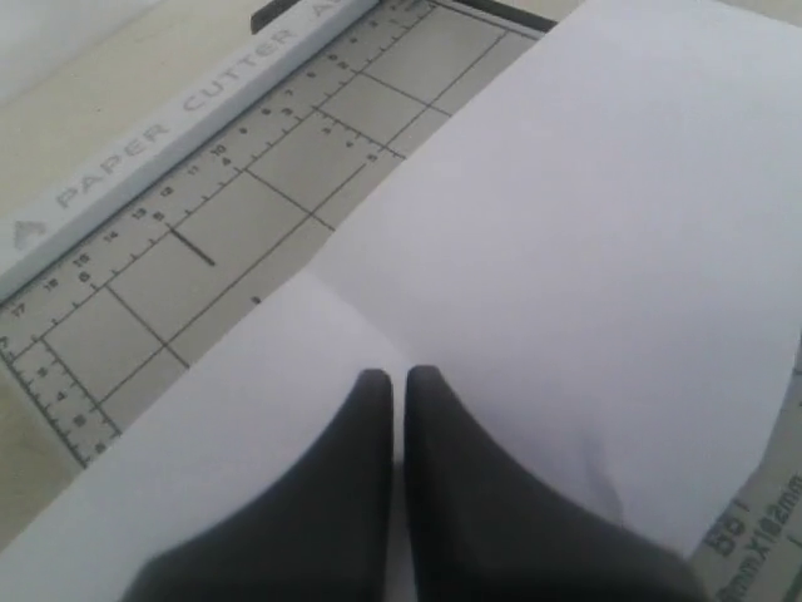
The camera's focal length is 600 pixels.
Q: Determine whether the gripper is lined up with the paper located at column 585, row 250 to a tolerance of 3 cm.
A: no
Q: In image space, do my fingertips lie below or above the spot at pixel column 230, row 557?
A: above
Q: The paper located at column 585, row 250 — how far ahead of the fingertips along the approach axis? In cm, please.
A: 3.4
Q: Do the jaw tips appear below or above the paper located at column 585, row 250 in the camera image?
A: below
